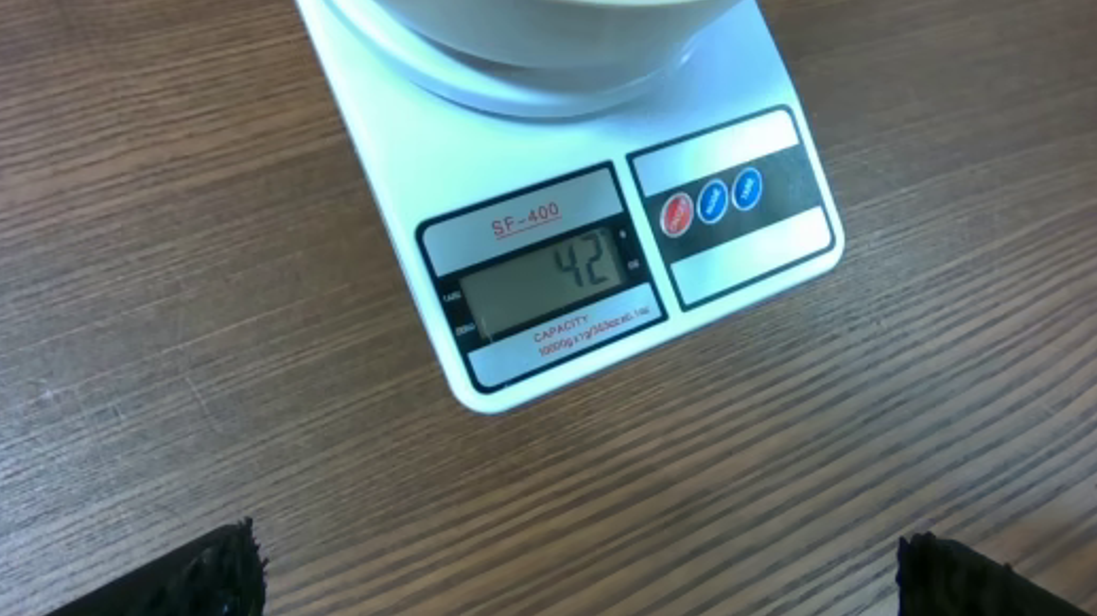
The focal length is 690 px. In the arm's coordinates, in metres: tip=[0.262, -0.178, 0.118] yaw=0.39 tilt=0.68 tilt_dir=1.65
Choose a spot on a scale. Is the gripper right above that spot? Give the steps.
Scale: pixel (607, 207)
Where the gripper would land: (498, 502)
Offset right in the picture ≈ 0.030 m
Offset up in the picture ≈ 0.095 m
Picture right, in the arm's axes = (cos(yaw), sin(yaw)) = (cos(0.39), sin(0.39)) = (0.925, 0.380)
Picture up, in the arm's axes = (-sin(yaw), cos(yaw)) = (-0.380, 0.925)
Move = offset right × picture right + offset up × picture up = 0.030 × (0.925, 0.380) + 0.095 × (-0.380, 0.925) = (-0.008, 0.099) m
New position = tip + move = (0.262, -0.178) + (-0.008, 0.099) = (0.254, -0.079) m
Distance to move = √((-0.008)² + 0.099²) = 0.099 m
Lined up (within 0.02 m)? 0.099 ≥ 0.02, so no
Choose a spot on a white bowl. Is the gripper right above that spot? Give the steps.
White bowl: pixel (503, 18)
Where the gripper would land: (498, 502)
Offset right in the picture ≈ -0.011 m
Offset up in the picture ≈ 0.109 m
Picture right, in the arm's axes = (cos(yaw), sin(yaw)) = (cos(0.39), sin(0.39)) = (0.925, 0.380)
Picture up, in the arm's axes = (-sin(yaw), cos(yaw)) = (-0.380, 0.925)
Move = offset right × picture right + offset up × picture up = -0.011 × (0.925, 0.380) + 0.109 × (-0.380, 0.925) = (-0.052, 0.097) m
New position = tip + move = (0.262, -0.178) + (-0.052, 0.097) = (0.210, -0.081) m
Distance to move = √((-0.052)² + 0.097²) = 0.110 m
Lined up (within 0.02 m)? 0.110 ≥ 0.02, so no
